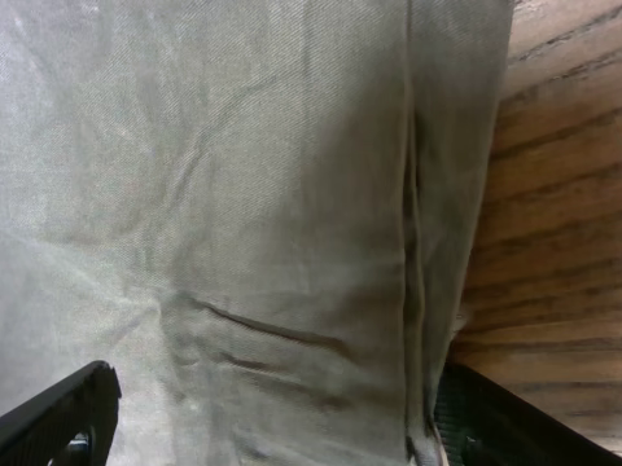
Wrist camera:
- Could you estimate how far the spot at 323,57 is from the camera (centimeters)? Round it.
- 9 cm
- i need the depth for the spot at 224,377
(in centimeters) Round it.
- 12 cm
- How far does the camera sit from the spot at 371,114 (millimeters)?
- 88 mm
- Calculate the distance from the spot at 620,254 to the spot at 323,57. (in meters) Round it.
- 0.07 m
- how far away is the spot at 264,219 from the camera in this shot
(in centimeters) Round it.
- 10 cm
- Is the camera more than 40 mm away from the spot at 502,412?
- yep
